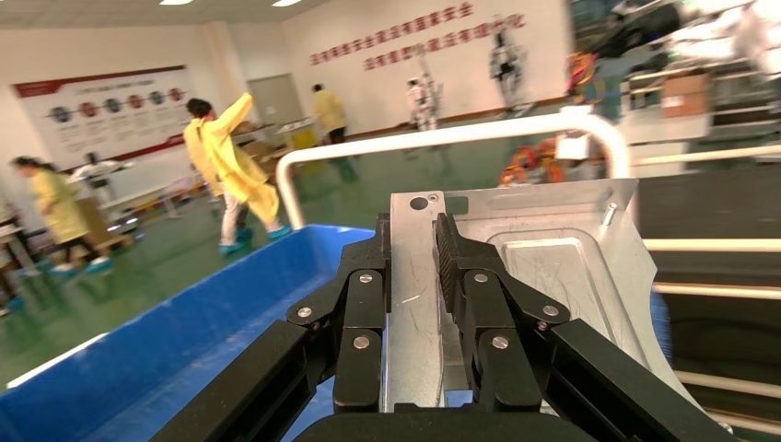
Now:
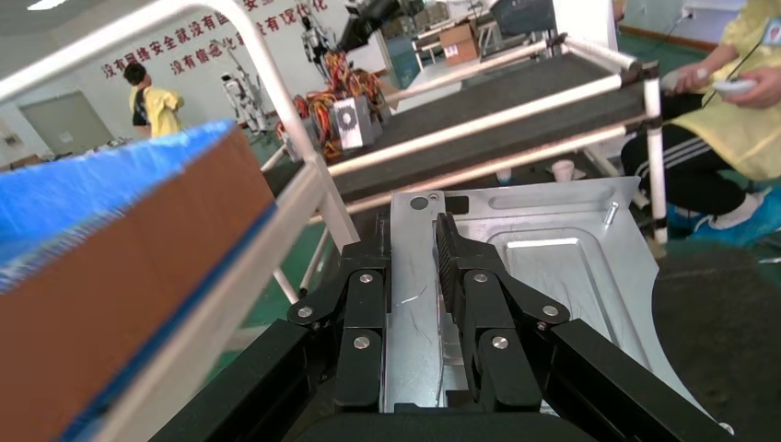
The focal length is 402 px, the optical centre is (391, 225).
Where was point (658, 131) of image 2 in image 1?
out of view
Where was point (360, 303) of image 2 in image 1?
on the gripper
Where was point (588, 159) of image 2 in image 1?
out of view
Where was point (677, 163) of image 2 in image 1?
out of view
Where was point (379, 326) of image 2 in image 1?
on the gripper
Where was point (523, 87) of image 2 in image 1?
out of view
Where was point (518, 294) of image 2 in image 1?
on the gripper
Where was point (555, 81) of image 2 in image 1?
out of view
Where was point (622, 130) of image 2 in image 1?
out of view
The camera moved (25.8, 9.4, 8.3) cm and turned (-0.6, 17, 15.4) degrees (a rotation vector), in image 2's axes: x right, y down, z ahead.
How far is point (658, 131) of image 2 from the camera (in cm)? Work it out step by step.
Match in image 1: out of view, so can't triangulate
Estimated depth ≈ 88.1 cm
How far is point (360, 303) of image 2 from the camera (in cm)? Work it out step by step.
Match in image 1: it moves with the camera, so can't triangulate
Estimated depth ≈ 11.1 cm
